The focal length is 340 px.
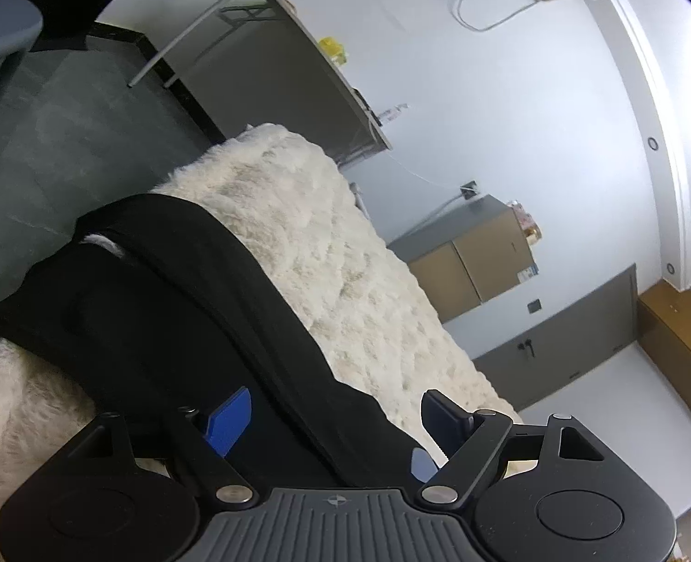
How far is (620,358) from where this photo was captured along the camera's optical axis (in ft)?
7.170

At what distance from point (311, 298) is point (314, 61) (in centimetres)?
154.6

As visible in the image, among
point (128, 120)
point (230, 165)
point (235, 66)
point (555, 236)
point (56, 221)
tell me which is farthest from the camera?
point (555, 236)

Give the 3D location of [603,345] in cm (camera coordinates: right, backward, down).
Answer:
(209.1, -219.4, 45.3)

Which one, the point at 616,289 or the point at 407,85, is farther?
the point at 616,289

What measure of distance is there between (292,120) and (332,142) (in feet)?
0.760

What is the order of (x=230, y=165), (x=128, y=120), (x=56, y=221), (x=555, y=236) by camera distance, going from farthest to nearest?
(x=555, y=236), (x=128, y=120), (x=56, y=221), (x=230, y=165)

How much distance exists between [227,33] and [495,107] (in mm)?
1432

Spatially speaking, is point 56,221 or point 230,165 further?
point 56,221

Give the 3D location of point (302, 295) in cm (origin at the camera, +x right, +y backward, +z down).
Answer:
(-4.7, -38.2, 1.6)

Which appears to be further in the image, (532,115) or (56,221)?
(532,115)

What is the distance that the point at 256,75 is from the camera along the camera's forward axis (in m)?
1.486

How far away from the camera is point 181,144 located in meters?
1.359

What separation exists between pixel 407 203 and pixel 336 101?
25.58 inches

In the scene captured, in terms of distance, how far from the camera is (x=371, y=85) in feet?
5.023

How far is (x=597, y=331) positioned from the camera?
214.2 centimetres

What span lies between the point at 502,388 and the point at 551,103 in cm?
199.1

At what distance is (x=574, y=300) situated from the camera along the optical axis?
2.050 m

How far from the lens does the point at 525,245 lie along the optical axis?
1473mm

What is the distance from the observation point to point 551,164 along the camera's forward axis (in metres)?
1.686

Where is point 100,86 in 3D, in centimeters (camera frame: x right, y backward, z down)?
(-96.3, -96.8, -81.8)

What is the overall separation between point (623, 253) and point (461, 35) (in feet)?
5.915

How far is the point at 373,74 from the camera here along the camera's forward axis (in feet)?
4.946
